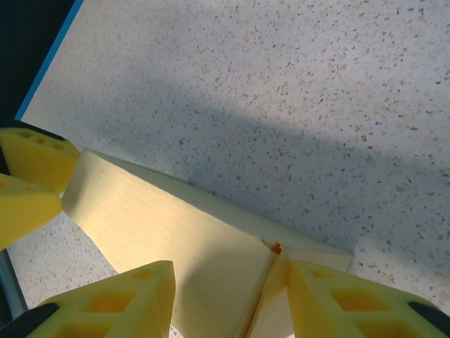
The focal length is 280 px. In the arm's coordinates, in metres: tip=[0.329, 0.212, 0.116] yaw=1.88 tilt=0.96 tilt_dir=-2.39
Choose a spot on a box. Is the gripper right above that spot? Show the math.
Box: pixel (162, 232)
Spot straight below the gripper: (230, 274)
Offset right in the picture ≈ -0.033 m
Offset up in the picture ≈ 0.017 m
Picture right, in the arm's axes = (cos(yaw), sin(yaw)) = (cos(1.88), sin(1.88)) = (-0.304, 0.953)
Picture up, in the arm's axes = (-sin(yaw), cos(yaw)) = (-0.953, -0.304)
Move = offset right × picture right + offset up × picture up = -0.033 × (-0.304, 0.953) + 0.017 × (-0.953, -0.304) = (-0.006, -0.037) m
Target = tip + move = (0.329, 0.212) + (-0.006, -0.037) = (0.323, 0.175) m
Distance to move = √((-0.006)² + (-0.037)²) = 0.037 m
Lined up (within 0.02 m)? 0.037 ≥ 0.02, so no
